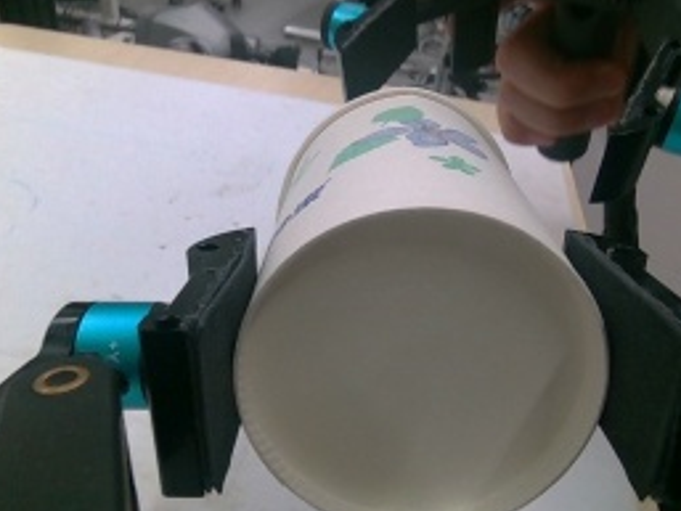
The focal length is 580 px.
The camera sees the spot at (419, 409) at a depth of 8.5 centimetres.
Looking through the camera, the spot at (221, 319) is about 8.5 centimetres away.
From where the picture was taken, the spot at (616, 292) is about 8.8 centimetres away.
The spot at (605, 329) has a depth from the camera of 8.2 centimetres.
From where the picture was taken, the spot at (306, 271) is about 8.1 centimetres away.
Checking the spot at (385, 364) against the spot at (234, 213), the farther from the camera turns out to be the spot at (234, 213).
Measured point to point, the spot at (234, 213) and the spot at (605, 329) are 26.9 centimetres apart.
